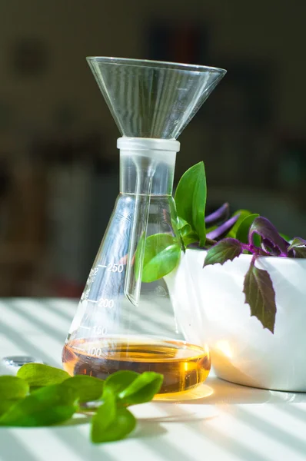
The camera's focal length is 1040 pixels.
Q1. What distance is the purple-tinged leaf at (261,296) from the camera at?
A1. 60.9 cm

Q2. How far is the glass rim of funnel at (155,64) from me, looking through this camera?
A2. 58.4 cm

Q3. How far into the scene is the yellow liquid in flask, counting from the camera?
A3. 59.3 cm

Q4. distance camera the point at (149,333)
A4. 60.5 cm

